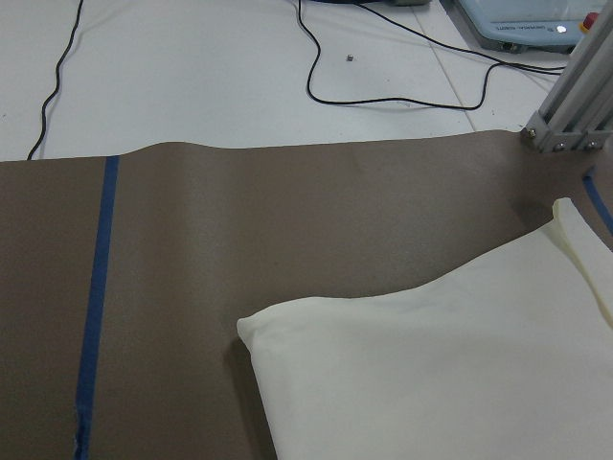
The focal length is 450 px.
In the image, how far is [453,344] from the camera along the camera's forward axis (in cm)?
29.4

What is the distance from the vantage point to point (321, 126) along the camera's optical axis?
565 mm

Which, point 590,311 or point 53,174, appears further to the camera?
point 53,174

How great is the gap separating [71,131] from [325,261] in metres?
0.38

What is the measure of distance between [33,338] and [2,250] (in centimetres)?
7.5

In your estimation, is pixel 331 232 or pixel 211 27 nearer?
pixel 331 232

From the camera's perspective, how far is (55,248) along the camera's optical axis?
0.31 meters

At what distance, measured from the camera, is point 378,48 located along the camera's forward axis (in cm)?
67.1

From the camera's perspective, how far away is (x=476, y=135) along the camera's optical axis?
1.349 ft

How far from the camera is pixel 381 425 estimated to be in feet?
0.86

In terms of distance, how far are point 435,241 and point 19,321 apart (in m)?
0.29

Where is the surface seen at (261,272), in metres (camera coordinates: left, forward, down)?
(0.032, 0.315, 0.028)

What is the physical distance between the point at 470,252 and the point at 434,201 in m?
0.05

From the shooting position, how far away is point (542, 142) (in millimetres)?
394

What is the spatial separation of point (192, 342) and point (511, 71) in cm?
61.9

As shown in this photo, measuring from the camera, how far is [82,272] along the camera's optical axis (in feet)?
1.00

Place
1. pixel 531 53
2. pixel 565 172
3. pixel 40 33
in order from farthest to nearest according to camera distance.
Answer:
pixel 531 53, pixel 40 33, pixel 565 172

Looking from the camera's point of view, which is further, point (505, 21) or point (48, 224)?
point (505, 21)

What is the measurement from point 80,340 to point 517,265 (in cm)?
30.7

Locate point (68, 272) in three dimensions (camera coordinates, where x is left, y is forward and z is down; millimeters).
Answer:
(163, 303, 27)

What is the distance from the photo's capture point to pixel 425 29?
0.71 meters

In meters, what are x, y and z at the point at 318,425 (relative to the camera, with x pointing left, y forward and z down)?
(-0.007, 0.260, 0.112)

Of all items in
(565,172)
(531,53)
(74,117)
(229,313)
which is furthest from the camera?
(531,53)
